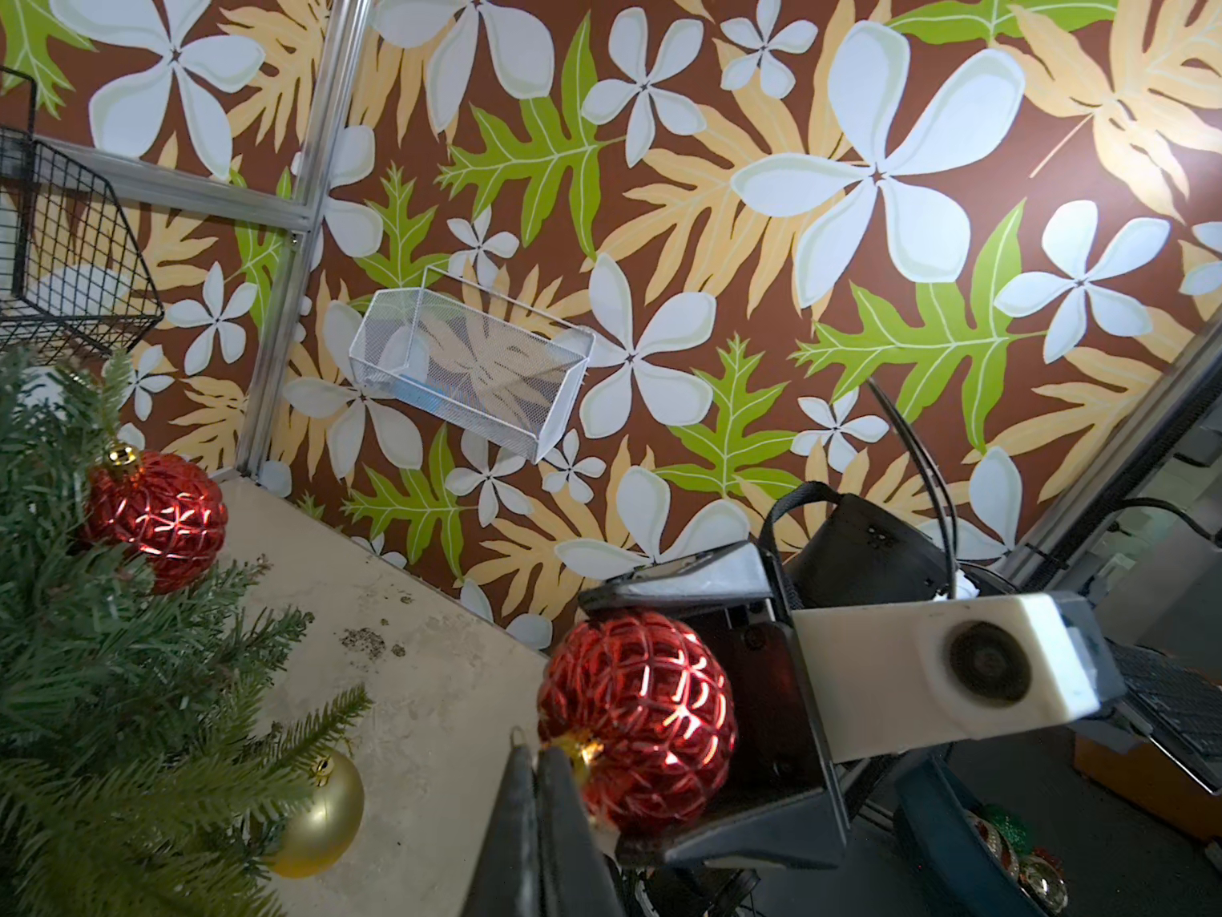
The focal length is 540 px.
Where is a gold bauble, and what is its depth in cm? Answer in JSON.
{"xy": [322, 830], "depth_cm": 27.6}
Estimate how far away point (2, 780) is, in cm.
18.6
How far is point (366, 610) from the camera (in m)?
0.73
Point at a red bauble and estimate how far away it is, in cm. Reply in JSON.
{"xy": [637, 689], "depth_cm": 13.3}
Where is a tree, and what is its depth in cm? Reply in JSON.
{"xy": [34, 796], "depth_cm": 18.3}
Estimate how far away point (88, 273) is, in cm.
54.1
